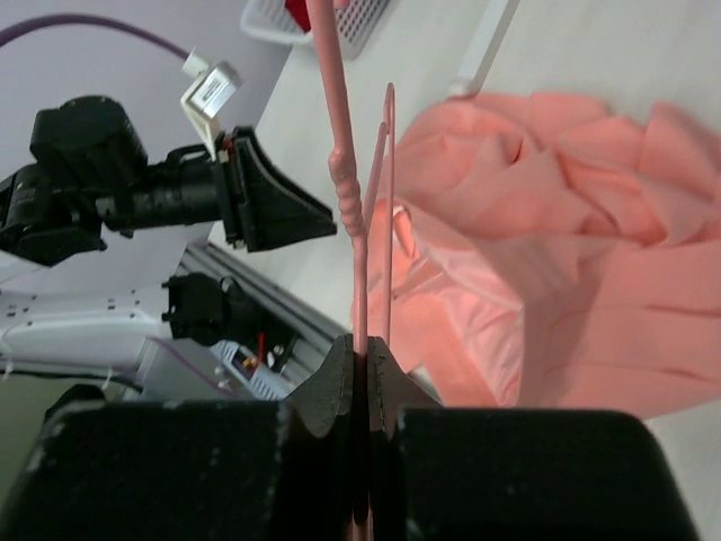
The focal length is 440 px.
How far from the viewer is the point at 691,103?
1.296 feet

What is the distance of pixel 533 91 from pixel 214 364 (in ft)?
2.028

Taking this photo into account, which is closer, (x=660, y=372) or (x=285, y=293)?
(x=660, y=372)

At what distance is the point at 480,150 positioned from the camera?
46.5 centimetres

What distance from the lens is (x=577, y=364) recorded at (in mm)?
362

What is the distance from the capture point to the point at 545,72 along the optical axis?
0.489 m

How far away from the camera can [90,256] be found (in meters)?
0.743

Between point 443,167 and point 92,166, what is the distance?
353 mm

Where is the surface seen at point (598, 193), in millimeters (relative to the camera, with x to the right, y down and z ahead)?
(186, -61, 378)

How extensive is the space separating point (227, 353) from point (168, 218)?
375 millimetres

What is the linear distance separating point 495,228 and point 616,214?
100 millimetres

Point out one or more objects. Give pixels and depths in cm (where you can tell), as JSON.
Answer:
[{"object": "hanger", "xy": [341, 147]}, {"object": "skirt", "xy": [564, 259], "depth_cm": 35.5}]

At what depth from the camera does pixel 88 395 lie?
0.871 m

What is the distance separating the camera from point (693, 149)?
1.173 feet

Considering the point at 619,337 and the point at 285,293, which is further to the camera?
the point at 285,293

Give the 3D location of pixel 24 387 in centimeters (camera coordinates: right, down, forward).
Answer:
(-70.9, 24.5, 85.0)

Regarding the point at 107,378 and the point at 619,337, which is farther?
the point at 107,378

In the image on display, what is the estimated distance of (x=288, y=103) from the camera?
0.770 metres
